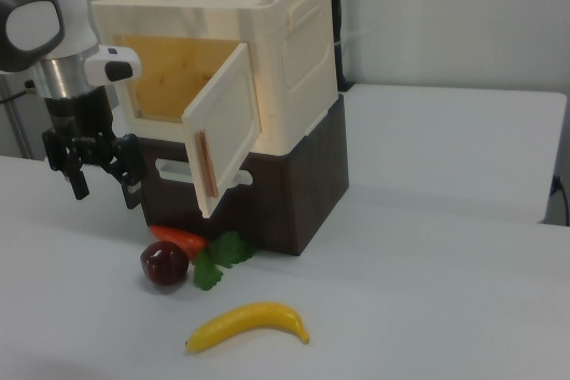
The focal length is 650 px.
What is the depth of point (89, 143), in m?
0.845
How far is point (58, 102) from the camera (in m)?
0.806
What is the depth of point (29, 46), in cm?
68.6
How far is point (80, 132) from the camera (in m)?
0.814
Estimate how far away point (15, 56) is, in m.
0.680
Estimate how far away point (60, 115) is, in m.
0.805
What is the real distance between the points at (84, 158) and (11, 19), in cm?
23.8
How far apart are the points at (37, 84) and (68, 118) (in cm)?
5.3
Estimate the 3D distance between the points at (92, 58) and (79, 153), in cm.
14.1
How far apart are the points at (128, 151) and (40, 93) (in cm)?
12.5
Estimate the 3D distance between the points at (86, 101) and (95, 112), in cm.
1.8
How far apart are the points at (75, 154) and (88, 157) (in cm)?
1.7
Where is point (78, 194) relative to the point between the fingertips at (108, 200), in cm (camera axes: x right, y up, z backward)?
-4.4, 0.9, -0.8
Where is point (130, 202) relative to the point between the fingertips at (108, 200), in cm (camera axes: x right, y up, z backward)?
3.8, -0.4, 3.3
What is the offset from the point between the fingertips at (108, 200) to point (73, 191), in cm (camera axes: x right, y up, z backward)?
-5.0, 1.4, -0.6
